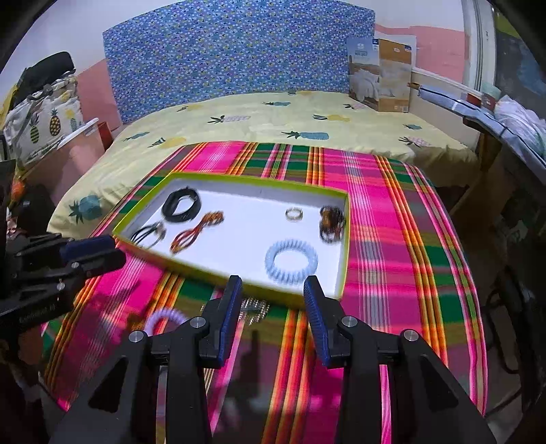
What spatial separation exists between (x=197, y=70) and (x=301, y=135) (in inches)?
39.07

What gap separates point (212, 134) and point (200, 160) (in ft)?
1.316

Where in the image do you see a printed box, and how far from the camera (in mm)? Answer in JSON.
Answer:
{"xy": [379, 73], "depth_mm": 883}

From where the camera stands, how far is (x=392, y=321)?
0.165 m

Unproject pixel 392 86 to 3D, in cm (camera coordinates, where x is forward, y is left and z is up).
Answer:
(94.0, -77.4, 90.9)

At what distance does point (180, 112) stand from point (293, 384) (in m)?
1.369

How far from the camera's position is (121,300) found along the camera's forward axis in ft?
0.608

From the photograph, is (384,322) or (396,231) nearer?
(384,322)

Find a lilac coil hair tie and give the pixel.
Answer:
[168, 315]

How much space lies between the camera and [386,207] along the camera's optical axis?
0.911 feet

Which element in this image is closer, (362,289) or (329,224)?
(362,289)

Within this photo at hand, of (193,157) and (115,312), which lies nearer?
(115,312)

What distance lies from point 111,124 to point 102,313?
1.552 m

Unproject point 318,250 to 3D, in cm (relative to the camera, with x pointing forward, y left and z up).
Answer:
(22.8, -5.2, -2.4)

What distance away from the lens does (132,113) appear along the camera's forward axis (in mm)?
1088

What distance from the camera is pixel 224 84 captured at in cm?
113.8

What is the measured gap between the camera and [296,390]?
0.130 meters

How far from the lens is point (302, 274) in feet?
0.660

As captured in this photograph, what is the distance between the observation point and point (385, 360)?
0.062 metres
